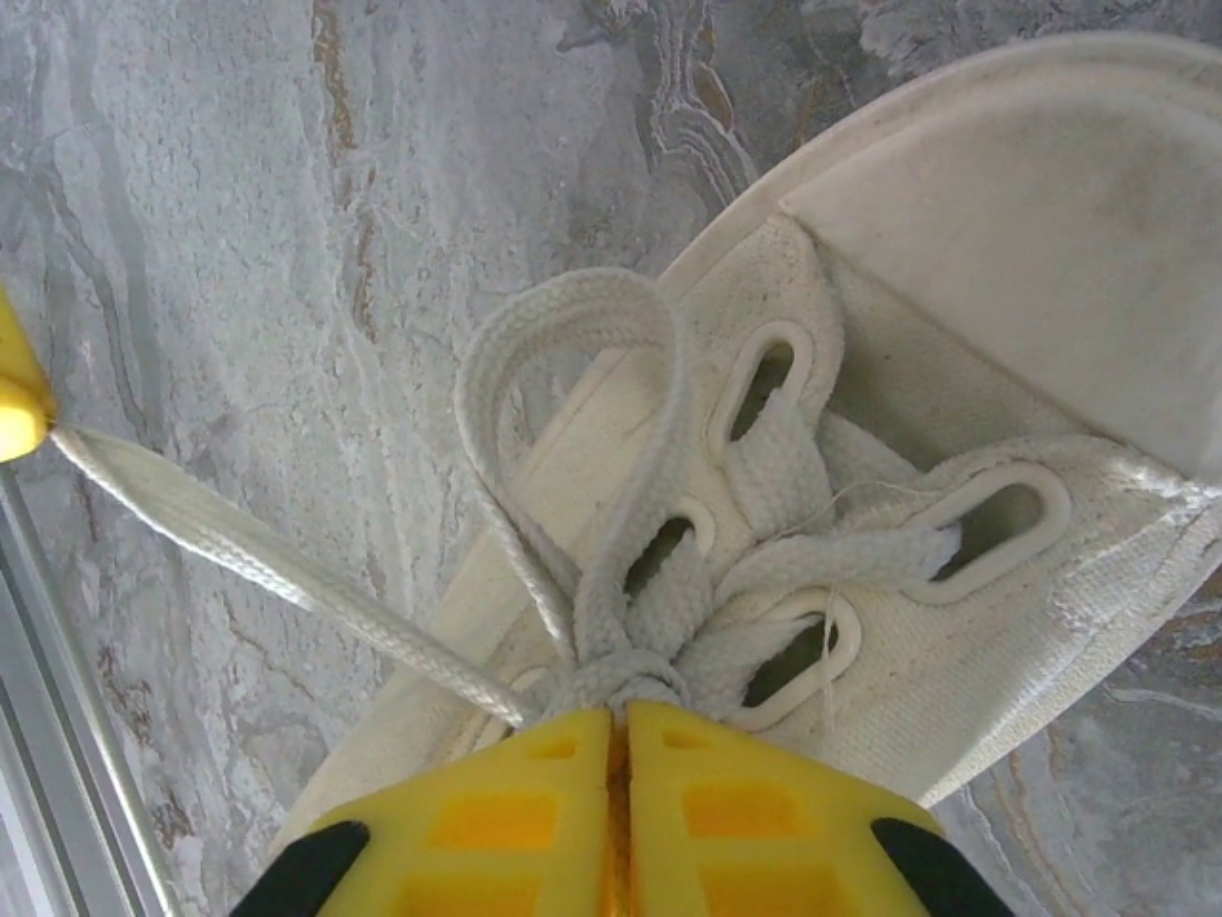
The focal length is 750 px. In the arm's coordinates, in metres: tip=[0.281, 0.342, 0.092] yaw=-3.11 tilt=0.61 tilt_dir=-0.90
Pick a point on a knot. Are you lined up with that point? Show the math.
Knot: at (613, 679)
Going straight down, the gripper lands at: (754, 630)
Error right in the picture ≈ 0.000 m
Error up in the picture ≈ 0.008 m (measured in the arm's xy plane; from this camera angle, the point appears below the landing spot)
Picture right, in the arm's axes = (cos(yaw), sin(yaw)) = (cos(-3.11), sin(-3.11)) = (-1.000, -0.032)
Picture up, in the arm's axes = (-sin(yaw), cos(yaw)) = (0.032, -1.000)
Move = error right * picture right + error up * picture up = 0.000 * (-1.000, -0.032) + 0.008 * (0.032, -1.000) = (0.000, -0.008) m
Goal = tip + move = (0.281, 0.342) + (0.000, -0.008) = (0.281, 0.334) m
Distance to move = sqrt(0.000^2 + (-0.008)^2) = 0.008 m
Lined up (within 0.02 m)? 0.008 < 0.02, so yes
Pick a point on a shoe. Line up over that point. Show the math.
Shoe: at (871, 488)
Going straight down, the gripper lands at: (754, 630)
Error right in the picture ≈ 0.030 m
Error up in the picture ≈ 0.031 m
Picture right, in the arm's axes = (cos(yaw), sin(yaw)) = (cos(-3.11), sin(-3.11)) = (-1.000, -0.032)
Picture up, in the arm's axes = (-sin(yaw), cos(yaw)) = (0.032, -1.000)
Move = error right * picture right + error up * picture up = 0.030 * (-1.000, -0.032) + 0.031 * (0.032, -1.000) = (-0.029, -0.032) m
Goal = tip + move = (0.281, 0.342) + (-0.029, -0.032) = (0.252, 0.310) m
Distance to move = sqrt((-0.029)^2 + (-0.032)^2) = 0.043 m
Lined up to begin with (within 0.02 m)? 0.043 >= 0.02, so no
